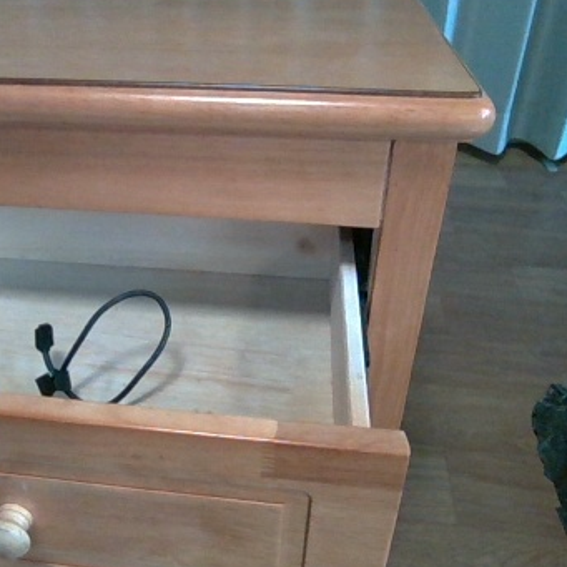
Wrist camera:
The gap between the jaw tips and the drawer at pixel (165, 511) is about 24 centimetres.
